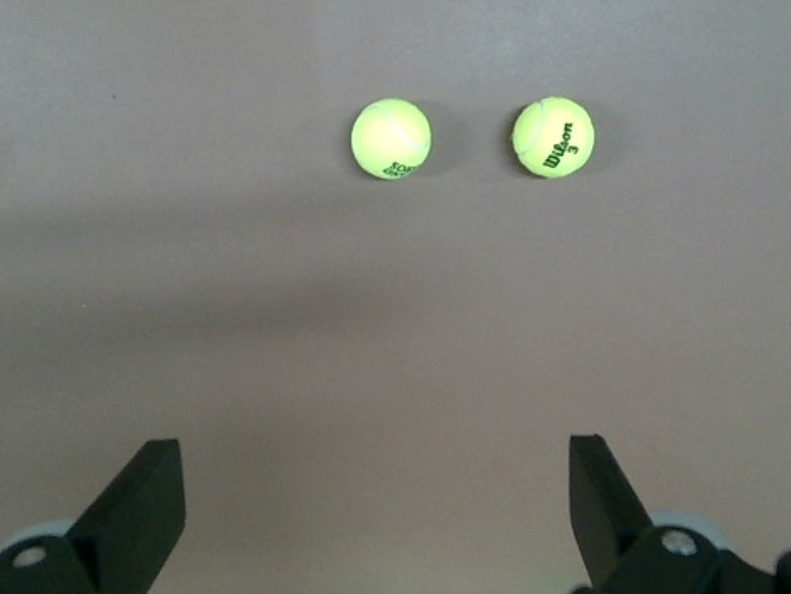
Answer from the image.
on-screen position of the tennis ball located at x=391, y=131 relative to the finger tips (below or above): above
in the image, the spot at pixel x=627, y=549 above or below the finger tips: below
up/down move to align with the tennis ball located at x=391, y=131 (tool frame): up 8.0cm
